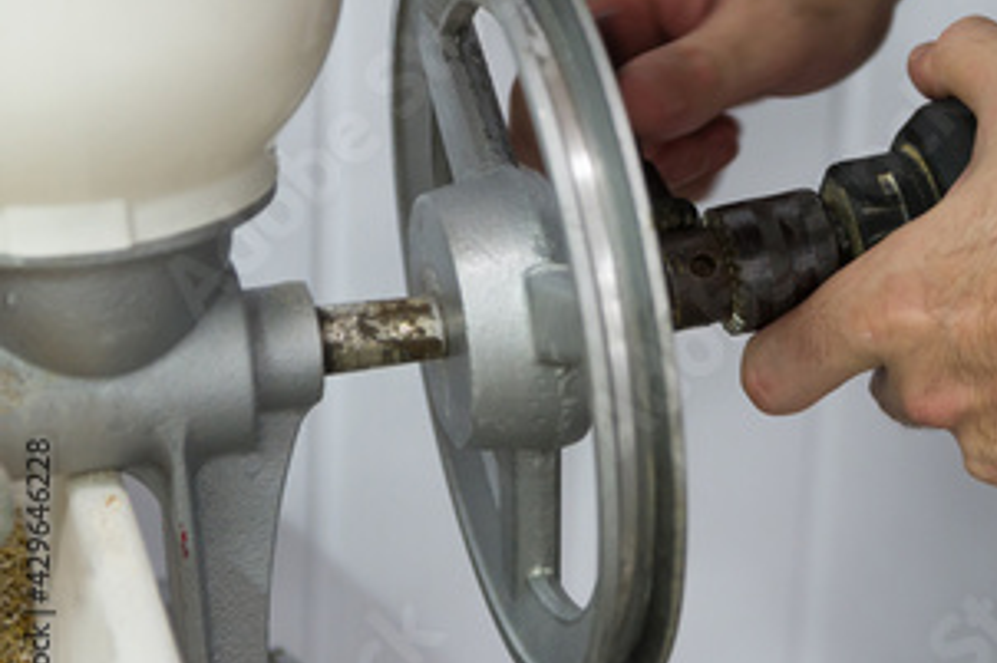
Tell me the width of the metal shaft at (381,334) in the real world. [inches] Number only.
0.8
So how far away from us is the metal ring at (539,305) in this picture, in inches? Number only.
32.3
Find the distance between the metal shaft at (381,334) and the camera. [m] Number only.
0.857
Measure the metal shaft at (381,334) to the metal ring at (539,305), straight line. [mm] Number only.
65
